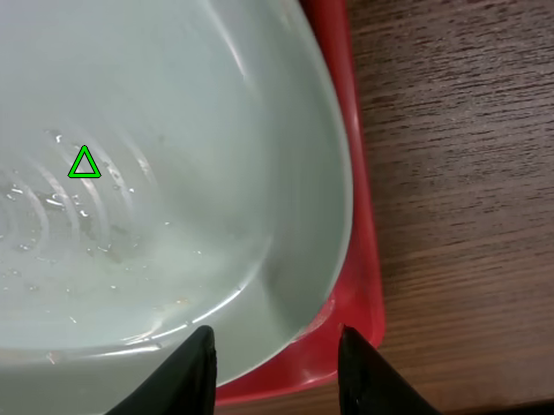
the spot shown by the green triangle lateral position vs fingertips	5 centimeters left
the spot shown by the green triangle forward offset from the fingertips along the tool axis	1 centimeter
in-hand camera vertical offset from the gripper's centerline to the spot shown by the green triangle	4 centimeters up
